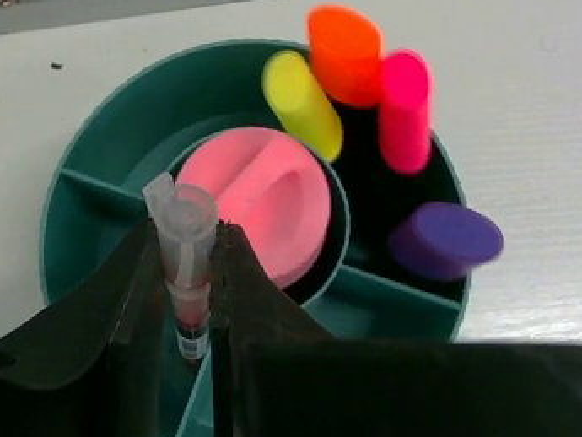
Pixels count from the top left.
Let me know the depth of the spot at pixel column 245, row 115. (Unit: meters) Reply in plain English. From where the picture was taken, the spot at pixel column 245, row 115 is about 0.281 meters away.
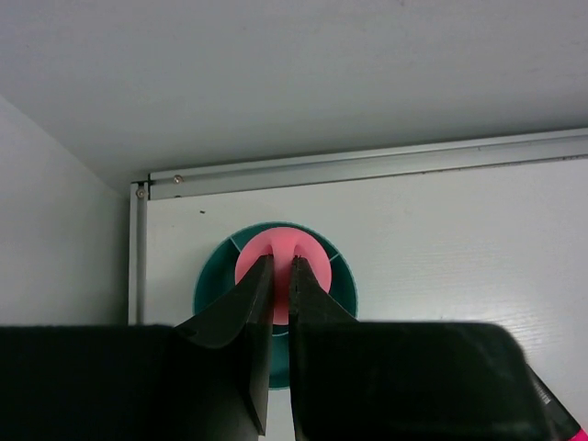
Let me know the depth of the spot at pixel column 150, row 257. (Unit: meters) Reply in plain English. From where the picture was taken, the spot at pixel column 150, row 257 is about 0.431 meters away.
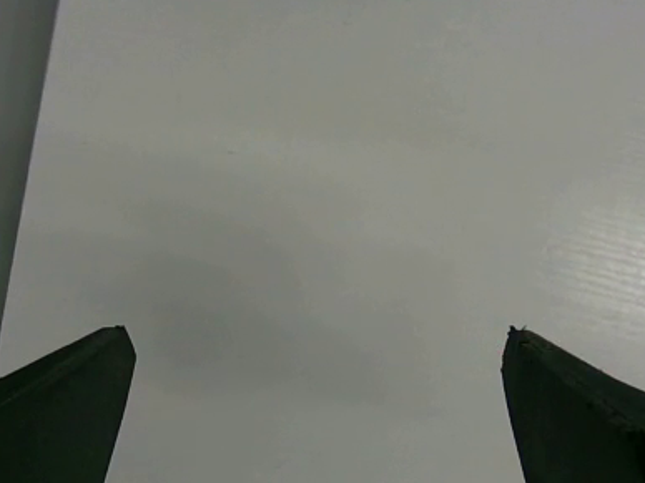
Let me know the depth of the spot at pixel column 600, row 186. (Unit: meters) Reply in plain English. From where the picture was taken, the spot at pixel column 600, row 186 is about 0.328 meters away.
